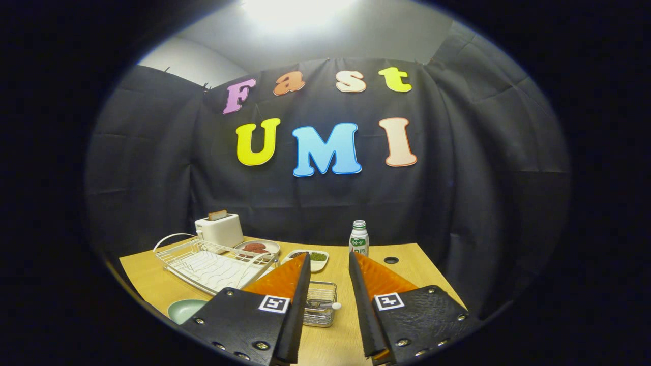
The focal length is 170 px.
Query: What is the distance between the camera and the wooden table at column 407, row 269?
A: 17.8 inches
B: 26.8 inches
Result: A
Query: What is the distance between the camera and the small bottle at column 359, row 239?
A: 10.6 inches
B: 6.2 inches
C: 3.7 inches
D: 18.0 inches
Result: D
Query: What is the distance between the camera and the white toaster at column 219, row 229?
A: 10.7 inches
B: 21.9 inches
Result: B
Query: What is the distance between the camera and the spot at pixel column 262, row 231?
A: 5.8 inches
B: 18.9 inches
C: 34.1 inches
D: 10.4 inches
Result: C
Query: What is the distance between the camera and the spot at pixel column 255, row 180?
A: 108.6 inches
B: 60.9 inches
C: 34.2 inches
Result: C
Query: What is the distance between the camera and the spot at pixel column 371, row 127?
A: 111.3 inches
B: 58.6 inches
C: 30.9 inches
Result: C
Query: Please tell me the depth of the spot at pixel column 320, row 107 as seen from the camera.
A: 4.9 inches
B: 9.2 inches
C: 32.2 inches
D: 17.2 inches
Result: C
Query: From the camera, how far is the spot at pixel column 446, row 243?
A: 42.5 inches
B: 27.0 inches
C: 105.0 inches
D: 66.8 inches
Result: B
